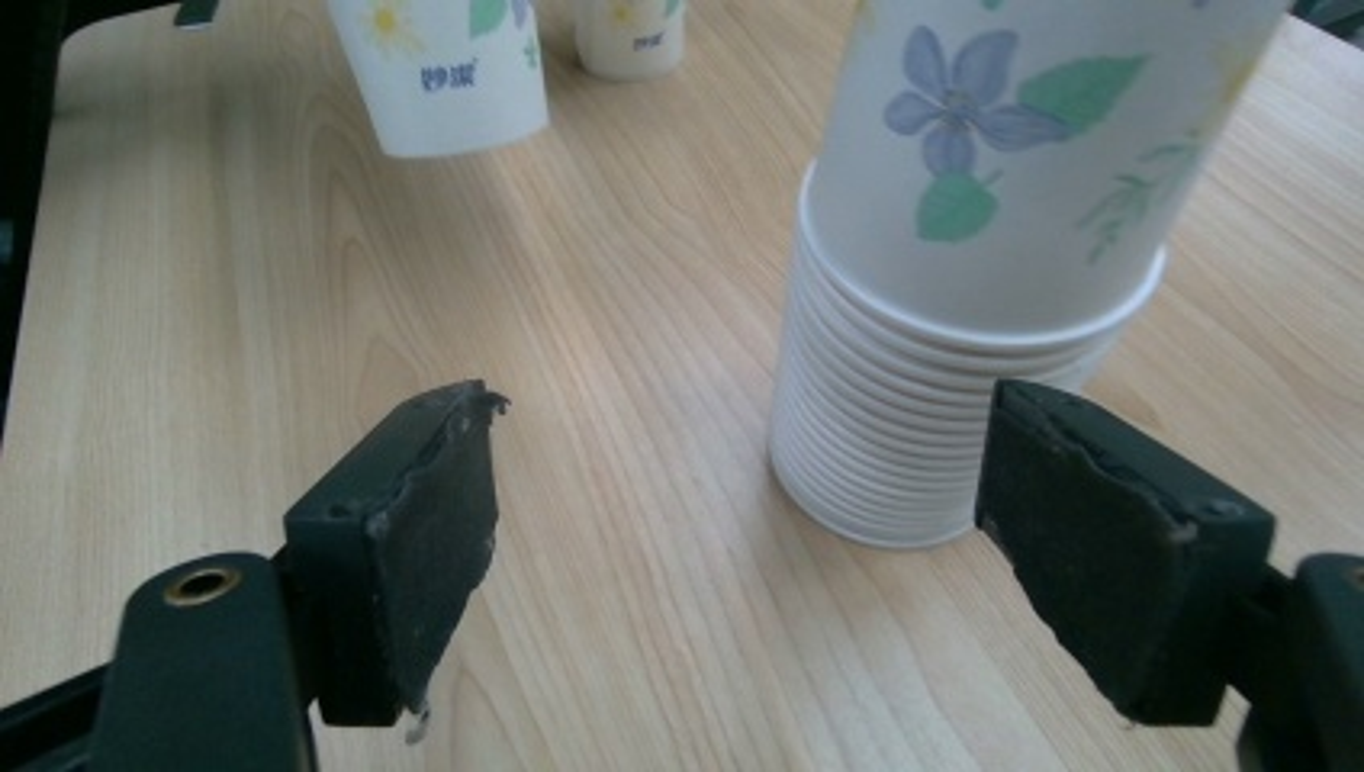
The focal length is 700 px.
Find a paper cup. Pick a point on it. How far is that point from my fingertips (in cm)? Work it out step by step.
Where the fingertips would meet: at (735, 426), depth ~ 11.2 cm
Paper cup: at (442, 56), depth ~ 19.5 cm
Forward = object depth - fingertip depth = 19.5 - 11.2 = 8.3 cm
Right of the fingertips ~ -7.6 cm
Down from the fingertips ~ -9.9 cm
Total distance = sqrt(forward**2 + right**2 + down**2) = sqrt(8.3**2 + (-7.6)**2 + (-9.9)**2) = 15.0 cm
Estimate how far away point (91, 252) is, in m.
0.29
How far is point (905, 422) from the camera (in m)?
0.15
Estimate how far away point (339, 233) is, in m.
0.29
